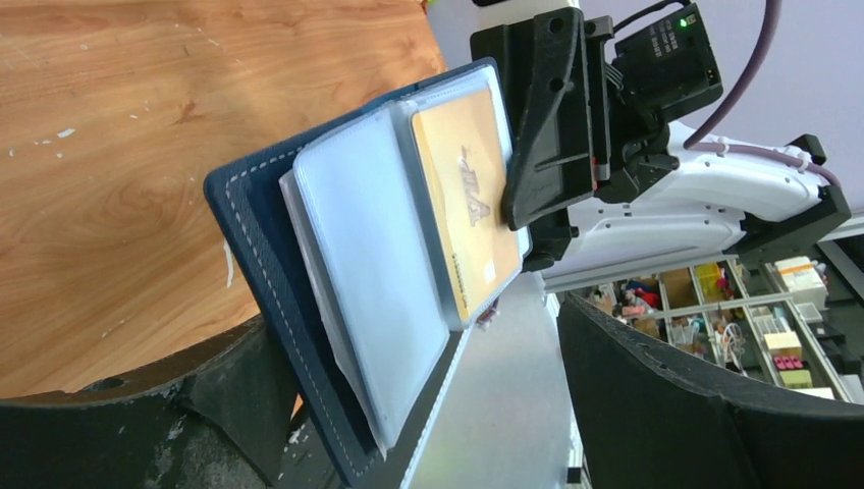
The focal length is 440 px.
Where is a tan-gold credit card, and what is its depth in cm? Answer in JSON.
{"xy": [454, 127], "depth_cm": 17.2}
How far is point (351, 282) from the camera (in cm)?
12.5
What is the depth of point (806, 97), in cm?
61.7
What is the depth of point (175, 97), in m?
0.28
